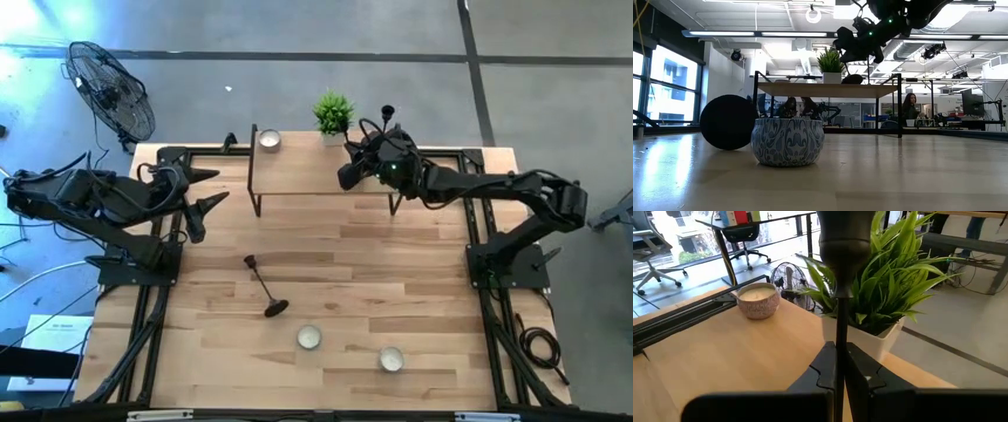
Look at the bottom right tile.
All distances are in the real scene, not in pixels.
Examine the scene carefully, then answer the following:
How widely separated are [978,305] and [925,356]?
1182 mm

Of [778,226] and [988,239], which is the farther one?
[778,226]

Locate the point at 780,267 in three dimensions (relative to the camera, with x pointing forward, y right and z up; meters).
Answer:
(1.588, -0.367, 0.419)

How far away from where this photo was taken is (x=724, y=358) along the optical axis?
0.228 metres

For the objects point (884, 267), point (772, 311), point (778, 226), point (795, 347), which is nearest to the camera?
point (884, 267)

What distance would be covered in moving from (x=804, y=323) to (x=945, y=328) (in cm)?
195.1

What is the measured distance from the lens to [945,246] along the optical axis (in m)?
2.120

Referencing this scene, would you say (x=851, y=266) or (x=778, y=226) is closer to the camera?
(x=851, y=266)

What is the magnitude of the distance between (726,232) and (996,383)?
320.2cm

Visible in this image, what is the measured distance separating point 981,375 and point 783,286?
5.595 ft

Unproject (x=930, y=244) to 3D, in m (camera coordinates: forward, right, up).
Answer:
(2.217, 1.251, 0.859)

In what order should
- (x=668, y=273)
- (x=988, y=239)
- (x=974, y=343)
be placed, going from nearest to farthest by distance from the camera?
(x=974, y=343) → (x=988, y=239) → (x=668, y=273)

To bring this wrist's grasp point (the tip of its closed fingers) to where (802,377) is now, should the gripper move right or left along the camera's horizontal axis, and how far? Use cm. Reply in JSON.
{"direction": "left", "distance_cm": 1.8}

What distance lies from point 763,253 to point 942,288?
9.736 feet

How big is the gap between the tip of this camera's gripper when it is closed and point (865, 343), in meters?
0.056

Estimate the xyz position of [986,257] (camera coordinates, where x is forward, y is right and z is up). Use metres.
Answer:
(2.170, 1.877, 0.701)

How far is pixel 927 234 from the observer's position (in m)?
2.274

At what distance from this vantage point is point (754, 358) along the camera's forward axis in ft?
0.744

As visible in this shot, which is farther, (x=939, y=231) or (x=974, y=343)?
(x=939, y=231)

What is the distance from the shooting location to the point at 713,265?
125.09 inches

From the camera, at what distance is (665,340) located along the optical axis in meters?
0.253

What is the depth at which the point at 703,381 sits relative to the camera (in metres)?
0.201

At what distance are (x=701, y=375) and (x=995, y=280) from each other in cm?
303.0

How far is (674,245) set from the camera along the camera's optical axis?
9.435 ft

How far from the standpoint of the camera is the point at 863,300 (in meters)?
0.140

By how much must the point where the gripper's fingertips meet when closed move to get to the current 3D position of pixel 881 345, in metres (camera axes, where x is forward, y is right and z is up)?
(0.048, 0.037, -0.005)

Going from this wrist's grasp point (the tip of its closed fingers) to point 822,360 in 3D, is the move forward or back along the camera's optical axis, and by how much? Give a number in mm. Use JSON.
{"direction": "back", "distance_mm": 28}
